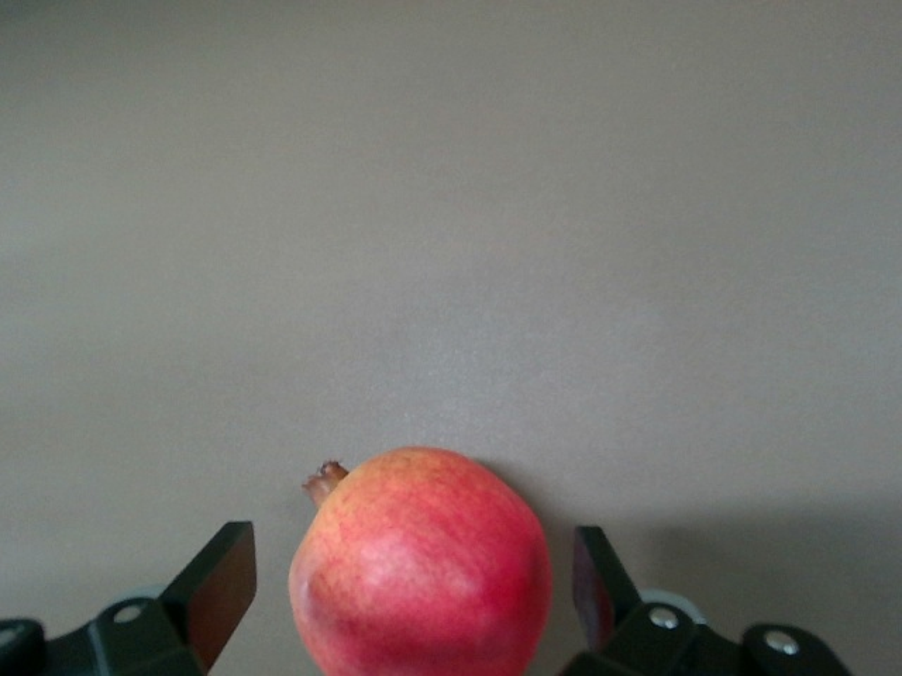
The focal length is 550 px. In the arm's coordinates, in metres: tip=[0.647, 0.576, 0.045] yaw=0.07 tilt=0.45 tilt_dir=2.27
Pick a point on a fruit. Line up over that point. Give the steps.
Fruit: at (420, 564)
Spot straight below the gripper: (418, 538)
Error right in the picture ≈ 0.009 m
Error up in the picture ≈ -0.004 m
Picture right, in the arm's axes = (cos(yaw), sin(yaw)) = (cos(0.07), sin(0.07)) = (0.998, 0.070)
Picture up, in the arm's axes = (-sin(yaw), cos(yaw)) = (-0.070, 0.998)
Move = error right × picture right + error up × picture up = 0.009 × (0.998, 0.070) + (-0.004) × (-0.070, 0.998) = (0.009, -0.003) m
Goal = tip + move = (0.647, 0.576) + (0.009, -0.003) = (0.656, 0.573) m
Length of the move = √(0.009² + (-0.003)²) = 0.009 m
Already lined up (within 0.02 m)? 0.009 < 0.02, so yes
